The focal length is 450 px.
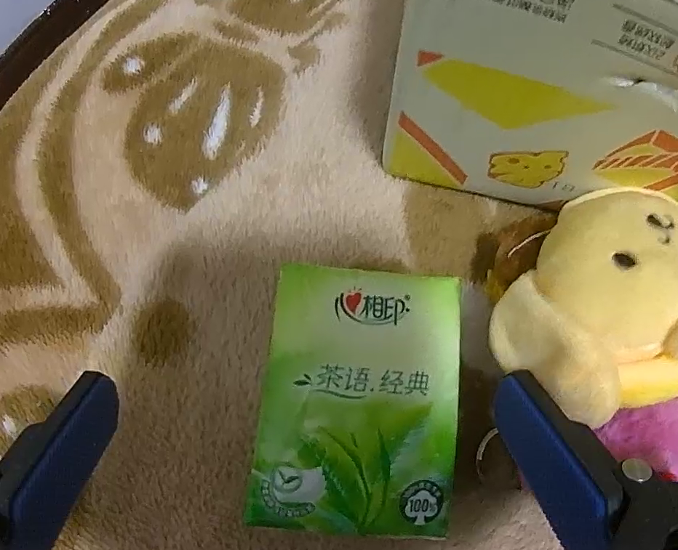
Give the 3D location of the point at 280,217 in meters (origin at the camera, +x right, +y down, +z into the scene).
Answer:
(-0.022, -0.021, 0.164)

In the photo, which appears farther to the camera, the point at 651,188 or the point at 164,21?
the point at 164,21

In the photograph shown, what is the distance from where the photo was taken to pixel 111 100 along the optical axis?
0.194 metres

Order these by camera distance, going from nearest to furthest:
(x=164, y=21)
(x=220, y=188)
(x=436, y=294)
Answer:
(x=436, y=294), (x=220, y=188), (x=164, y=21)

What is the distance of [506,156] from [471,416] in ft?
0.292

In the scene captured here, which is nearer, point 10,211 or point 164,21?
point 10,211

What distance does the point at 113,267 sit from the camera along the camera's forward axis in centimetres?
16.9

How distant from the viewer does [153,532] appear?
12.0cm

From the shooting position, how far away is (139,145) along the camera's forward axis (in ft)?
0.611

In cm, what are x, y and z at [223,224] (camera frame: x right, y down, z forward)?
(-4.3, -1.9, 16.3)

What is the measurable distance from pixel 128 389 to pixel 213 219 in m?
0.071

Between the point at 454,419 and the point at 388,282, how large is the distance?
4.1 centimetres

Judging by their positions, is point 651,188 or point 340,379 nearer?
point 340,379

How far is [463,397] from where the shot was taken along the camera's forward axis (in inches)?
5.64

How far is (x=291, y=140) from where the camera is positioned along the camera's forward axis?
0.578 ft

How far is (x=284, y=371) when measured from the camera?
113mm

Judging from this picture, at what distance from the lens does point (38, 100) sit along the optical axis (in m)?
0.200

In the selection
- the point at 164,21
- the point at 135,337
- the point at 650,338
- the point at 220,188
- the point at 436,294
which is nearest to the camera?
the point at 650,338

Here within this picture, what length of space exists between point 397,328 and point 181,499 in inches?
3.46

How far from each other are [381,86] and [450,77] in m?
0.081

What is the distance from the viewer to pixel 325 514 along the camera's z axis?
0.331 ft

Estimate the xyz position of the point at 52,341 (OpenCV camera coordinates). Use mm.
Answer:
(-116, 29, 155)

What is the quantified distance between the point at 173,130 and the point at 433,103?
0.123m
